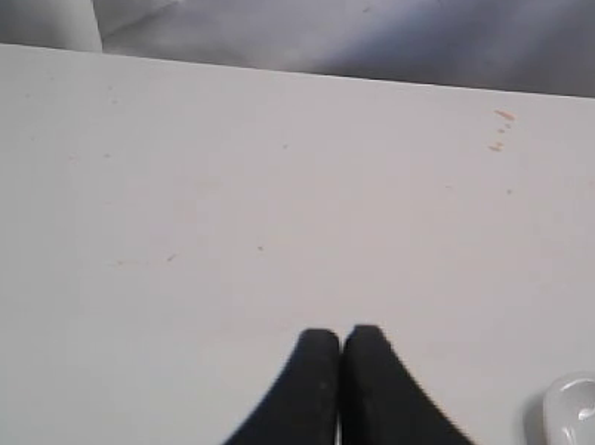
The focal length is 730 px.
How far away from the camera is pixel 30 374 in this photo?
36.8 centimetres

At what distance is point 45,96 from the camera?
0.631 m

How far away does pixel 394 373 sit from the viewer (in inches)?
4.10

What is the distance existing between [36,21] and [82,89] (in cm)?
17.4

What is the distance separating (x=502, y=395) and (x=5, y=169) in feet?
1.223

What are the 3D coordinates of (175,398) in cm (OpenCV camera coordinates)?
(-5.8, 8.5, 35.6)

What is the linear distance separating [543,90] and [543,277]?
0.421 m

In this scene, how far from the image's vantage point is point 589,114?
2.077 ft

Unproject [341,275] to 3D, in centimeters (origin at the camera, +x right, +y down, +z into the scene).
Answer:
(2.6, 3.2, 43.7)

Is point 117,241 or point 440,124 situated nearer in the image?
point 117,241

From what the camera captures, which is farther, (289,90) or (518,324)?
(289,90)

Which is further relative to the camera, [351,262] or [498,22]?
[498,22]

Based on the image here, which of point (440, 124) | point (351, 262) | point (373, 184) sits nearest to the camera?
point (351, 262)

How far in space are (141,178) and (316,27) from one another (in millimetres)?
360

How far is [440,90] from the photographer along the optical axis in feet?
2.201

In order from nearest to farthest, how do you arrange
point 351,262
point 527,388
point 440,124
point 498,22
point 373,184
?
point 527,388, point 351,262, point 373,184, point 440,124, point 498,22

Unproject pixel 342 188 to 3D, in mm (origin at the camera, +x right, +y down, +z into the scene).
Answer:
(32, -24, 520)

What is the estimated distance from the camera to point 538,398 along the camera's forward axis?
35.9cm

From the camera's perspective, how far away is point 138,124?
1.939 ft

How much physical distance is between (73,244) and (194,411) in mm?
158

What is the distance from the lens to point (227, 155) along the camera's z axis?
1.817 feet

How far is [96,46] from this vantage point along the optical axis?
2.630 feet

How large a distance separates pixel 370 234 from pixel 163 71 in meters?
0.309
